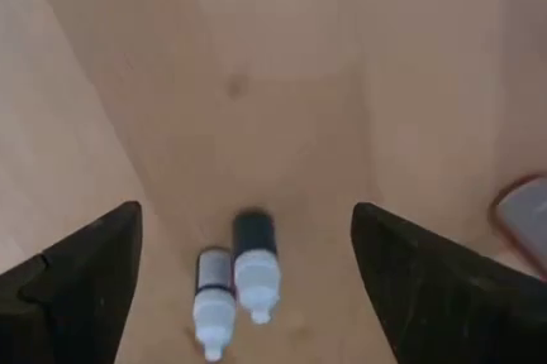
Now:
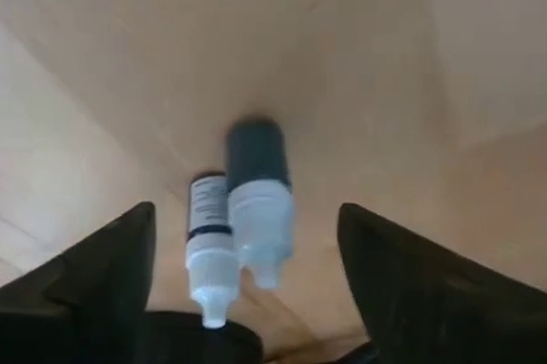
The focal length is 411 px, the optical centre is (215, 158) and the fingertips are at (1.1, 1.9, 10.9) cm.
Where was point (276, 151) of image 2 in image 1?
[269, 234]
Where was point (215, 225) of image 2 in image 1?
[219, 284]
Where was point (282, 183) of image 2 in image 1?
[274, 257]
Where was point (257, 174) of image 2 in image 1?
[256, 246]
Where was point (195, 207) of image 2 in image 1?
[204, 271]
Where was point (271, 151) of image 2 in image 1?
[266, 233]
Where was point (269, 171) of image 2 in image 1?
[264, 246]
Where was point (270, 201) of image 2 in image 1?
[265, 267]
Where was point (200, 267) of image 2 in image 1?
[206, 312]
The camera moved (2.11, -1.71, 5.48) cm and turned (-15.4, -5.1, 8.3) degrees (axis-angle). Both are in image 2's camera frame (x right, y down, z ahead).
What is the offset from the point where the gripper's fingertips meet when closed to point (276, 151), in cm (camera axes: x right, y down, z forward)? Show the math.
Same point in image 1: (269, 234)
Lens distortion: small
Without the rotation = (269, 234) rotated by (15.4, 5.1, -8.3) degrees = (309, 112)
Shift in y = 112 − 151 = -39 px
Pixels from centre = 112 − 158 = -46 px
Depth = (focal length × move down − pixels from centre × move ahead) / shift = (411 × (-1.71) − (-46) × 5.48) / (-39) = (-702.81 − (-252.08)) / (-39) = -450.73 / (-39) = 11.6 cm
Right of the camera = (x − centre x) × depth / focal length = (276 − 215) × 11.6 / 411 = 1.7 cm
Down from the camera = (y − centre y) × depth / focal length = (151 − 158) × 11.6 / 411 = -0.2 cm
From the fingertips = (right, down, depth) − fingertips = (1.7, -0.2, 11.6) − (1.1, 1.9, 10.9) = (0.6, -2.1, 0.7) cm
Between the fingers? maybe
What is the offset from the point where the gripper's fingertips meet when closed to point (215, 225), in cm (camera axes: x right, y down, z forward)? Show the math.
Same point in image 1: (219, 284)
Lens distortion: small
Without the rotation = (219, 284) rotated by (15.4, 5.1, -8.3) degrees = (265, 166)
Shift in y = 166 − 225 = -59 px
Pixels from centre = 166 − 158 = 8 px
Depth = (focal length × move down − pixels from centre × move ahead) / shift = (411 × (-1.71) − 8 × 5.48) / (-59) = (-702.81 − 43.84) / (-59) = -746.65 / (-59) = 12.7 cm
Right of the camera = (x − centre x) × depth / focal length = (215 − 215) × 12.7 / 411 = 0.0 cm
Down from the camera = (y − centre y) × depth / focal length = (225 − 158) × 12.7 / 411 = 2.1 cm
From the fingertips = (right, down, depth) − fingertips = (0.0, 2.1, 12.7) − (1.1, 1.9, 10.9) = (-1.1, 0.2, 1.8) cm
Between the fingers? no
